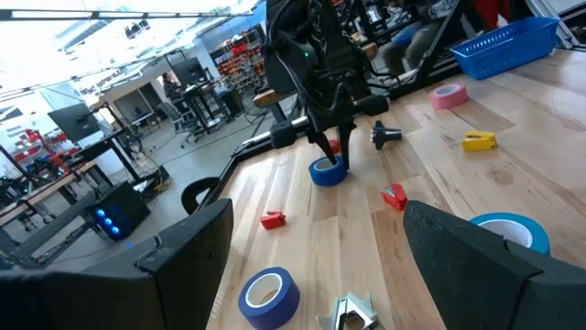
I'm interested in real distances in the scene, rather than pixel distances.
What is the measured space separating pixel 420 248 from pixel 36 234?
404.4 cm

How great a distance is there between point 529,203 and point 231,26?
17.234 feet

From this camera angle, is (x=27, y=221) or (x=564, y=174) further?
(x=27, y=221)

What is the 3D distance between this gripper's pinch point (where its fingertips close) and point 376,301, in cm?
20.0

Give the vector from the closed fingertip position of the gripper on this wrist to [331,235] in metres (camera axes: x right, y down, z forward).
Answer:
(0.036, 0.065, 0.267)

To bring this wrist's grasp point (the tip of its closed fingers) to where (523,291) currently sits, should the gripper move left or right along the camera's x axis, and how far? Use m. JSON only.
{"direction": "right", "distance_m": 0.037}

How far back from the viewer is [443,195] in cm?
34.7

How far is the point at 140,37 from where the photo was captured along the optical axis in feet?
15.901

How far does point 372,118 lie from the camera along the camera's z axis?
66.4 centimetres

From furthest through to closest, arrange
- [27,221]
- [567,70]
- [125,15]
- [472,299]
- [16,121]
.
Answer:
[125,15], [16,121], [27,221], [567,70], [472,299]

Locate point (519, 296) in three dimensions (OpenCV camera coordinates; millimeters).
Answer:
(46, 26, 61)

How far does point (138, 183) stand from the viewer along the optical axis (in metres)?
4.567

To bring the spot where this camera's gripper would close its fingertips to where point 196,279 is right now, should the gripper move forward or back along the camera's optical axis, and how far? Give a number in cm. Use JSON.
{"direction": "back", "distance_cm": 3.5}

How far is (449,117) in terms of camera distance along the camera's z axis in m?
0.511

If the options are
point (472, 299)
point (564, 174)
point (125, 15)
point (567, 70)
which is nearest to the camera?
point (472, 299)

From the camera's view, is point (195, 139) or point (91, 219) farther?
point (195, 139)

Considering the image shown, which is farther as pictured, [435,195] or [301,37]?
[301,37]

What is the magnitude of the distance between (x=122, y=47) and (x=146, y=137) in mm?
1518

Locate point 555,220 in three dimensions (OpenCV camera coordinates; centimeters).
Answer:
(22.8, 4.5, 25.7)

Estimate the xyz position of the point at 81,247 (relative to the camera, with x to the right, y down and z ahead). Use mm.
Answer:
(-2624, 958, 3592)

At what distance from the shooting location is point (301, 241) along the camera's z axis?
1.293ft

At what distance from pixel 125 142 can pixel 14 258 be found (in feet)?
7.417

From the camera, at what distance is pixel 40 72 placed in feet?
13.735

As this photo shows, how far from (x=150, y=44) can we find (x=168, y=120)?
1.326 m

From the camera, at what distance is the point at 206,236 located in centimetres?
8.0

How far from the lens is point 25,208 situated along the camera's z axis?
9.599 feet

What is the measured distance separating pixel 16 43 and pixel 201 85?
8.085ft
